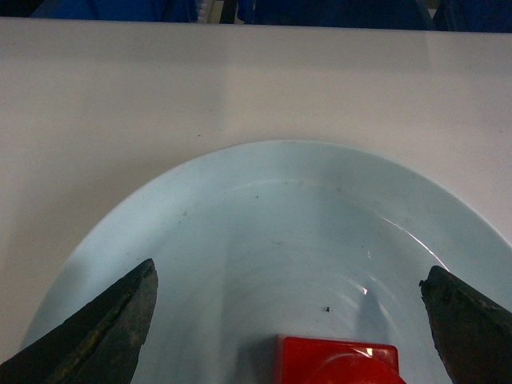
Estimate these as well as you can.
Operator: What does the arm have to do, in the gripper's frame, to bring its fingertips to the red block seen at 340,362, in centimeters? Roughly is fine.
Robot: right by 1 cm / down by 2 cm / back by 2 cm
Operator: Determine whether the gripper is lined up with the pale blue plate seen at 241,232 to a tolerance of 4 cm.
[A] Yes
[B] No
Robot: A
Operator: How far past the fingertips, in the pointing direction, is the pale blue plate seen at 241,232?
[A] 2 cm
[B] 5 cm
[C] 8 cm
[D] 3 cm
Robot: D
